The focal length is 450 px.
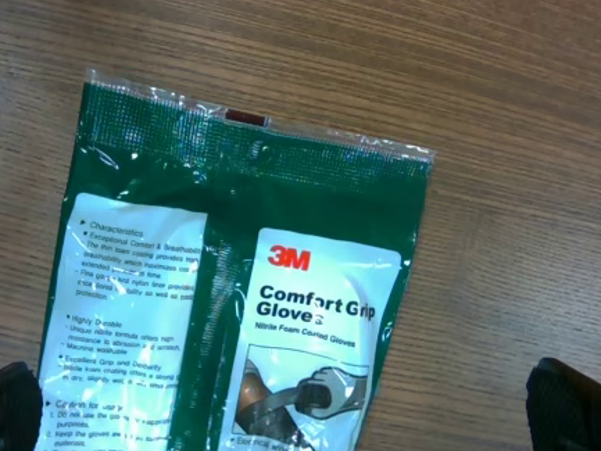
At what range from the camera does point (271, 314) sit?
17.6 cm

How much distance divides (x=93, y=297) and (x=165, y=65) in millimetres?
95

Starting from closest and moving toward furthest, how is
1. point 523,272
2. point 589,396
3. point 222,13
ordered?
point 589,396
point 222,13
point 523,272

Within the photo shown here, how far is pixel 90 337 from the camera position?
165 millimetres

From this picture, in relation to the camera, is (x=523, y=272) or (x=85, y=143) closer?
(x=85, y=143)

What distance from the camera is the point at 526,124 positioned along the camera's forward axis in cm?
20.5

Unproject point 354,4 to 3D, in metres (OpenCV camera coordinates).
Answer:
(0.023, -0.094, 0.192)

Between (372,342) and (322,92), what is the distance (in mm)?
106

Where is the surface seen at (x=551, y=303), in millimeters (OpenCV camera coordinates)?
(117, 36, 210)

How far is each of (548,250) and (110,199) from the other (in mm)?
192

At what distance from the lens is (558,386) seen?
0.08 metres

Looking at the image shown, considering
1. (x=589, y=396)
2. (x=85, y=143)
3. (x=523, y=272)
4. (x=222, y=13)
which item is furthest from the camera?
(x=523, y=272)

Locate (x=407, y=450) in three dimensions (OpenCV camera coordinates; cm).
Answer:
(4.8, 10.2, 20.2)

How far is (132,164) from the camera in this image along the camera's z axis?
167 millimetres

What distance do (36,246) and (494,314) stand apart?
198 mm

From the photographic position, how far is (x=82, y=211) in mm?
165

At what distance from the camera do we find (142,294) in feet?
0.55

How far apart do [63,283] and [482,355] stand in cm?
18.0

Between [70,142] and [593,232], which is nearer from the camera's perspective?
[70,142]

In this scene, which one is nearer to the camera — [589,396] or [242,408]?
[589,396]

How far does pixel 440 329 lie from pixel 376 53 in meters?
0.12

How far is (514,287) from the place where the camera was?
207 mm

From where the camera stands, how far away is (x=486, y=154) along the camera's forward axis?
0.666 ft
